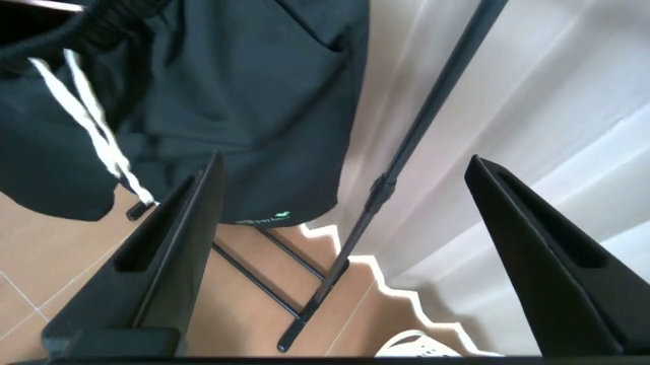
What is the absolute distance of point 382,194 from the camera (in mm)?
510

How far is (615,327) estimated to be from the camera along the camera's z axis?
7.2 cm

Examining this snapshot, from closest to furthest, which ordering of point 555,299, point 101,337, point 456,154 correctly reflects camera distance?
point 101,337 → point 555,299 → point 456,154

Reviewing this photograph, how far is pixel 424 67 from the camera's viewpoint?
1.936 feet

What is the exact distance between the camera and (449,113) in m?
0.614

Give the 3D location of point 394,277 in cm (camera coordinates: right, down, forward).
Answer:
(25.2, 33.3, 114.4)

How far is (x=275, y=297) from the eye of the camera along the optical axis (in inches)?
44.99

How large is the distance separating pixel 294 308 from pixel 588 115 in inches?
38.94

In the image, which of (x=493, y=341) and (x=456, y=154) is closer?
(x=456, y=154)

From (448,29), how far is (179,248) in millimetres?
543

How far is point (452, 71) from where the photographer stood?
0.318 meters

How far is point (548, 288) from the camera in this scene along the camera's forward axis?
0.092 metres

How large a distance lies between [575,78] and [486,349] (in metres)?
1.028

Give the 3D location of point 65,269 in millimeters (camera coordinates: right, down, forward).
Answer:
(-859, 293, 1085)

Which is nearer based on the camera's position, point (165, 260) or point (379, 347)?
point (165, 260)

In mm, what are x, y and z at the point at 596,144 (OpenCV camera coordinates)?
(398, -54, 469)

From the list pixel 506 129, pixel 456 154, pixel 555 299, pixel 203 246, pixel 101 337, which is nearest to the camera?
pixel 101 337

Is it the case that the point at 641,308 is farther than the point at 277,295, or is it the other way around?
the point at 277,295

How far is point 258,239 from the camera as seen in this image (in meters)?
1.264

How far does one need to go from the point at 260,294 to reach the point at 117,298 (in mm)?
1148

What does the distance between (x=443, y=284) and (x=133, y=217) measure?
1119 millimetres

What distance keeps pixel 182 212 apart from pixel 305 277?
3.798 feet

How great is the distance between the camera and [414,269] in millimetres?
1035
